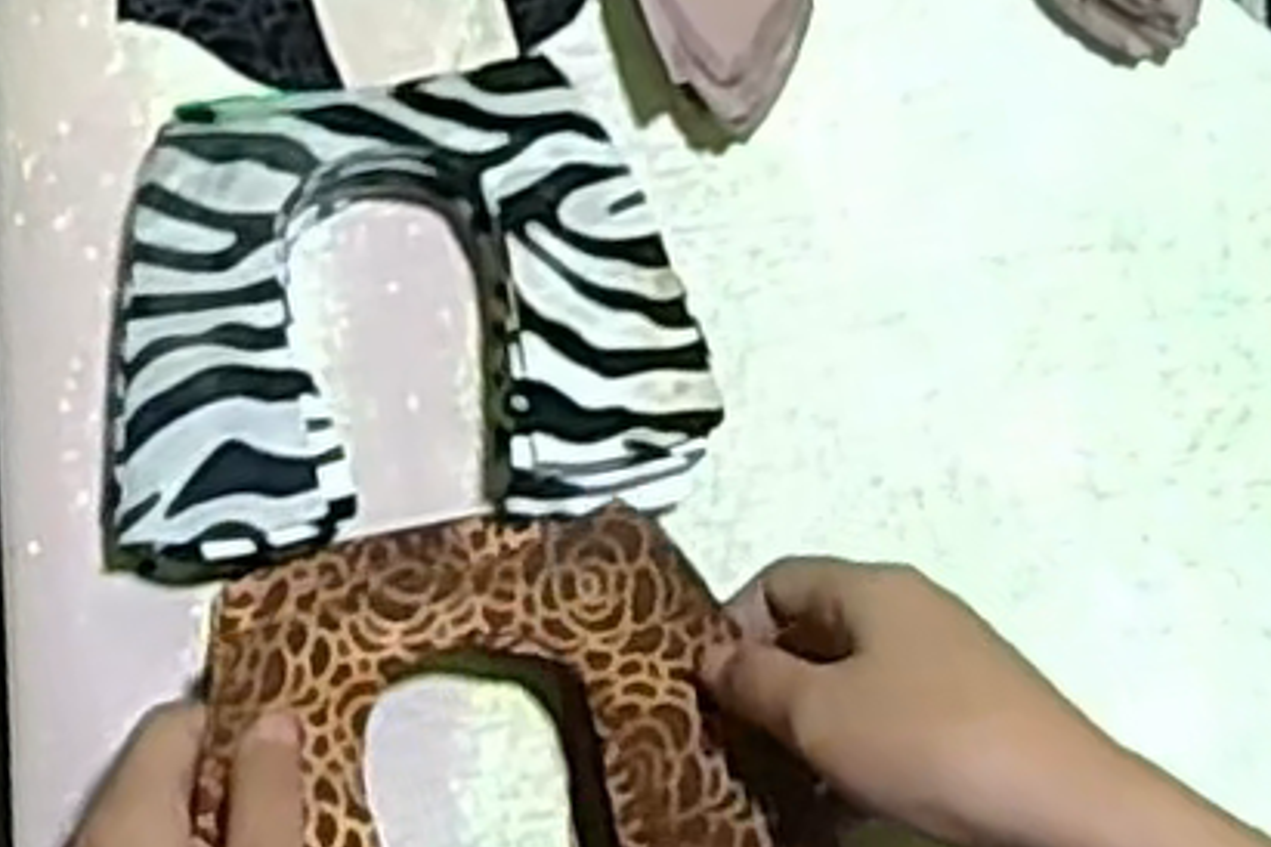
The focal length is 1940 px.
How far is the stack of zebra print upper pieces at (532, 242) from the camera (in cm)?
55.5
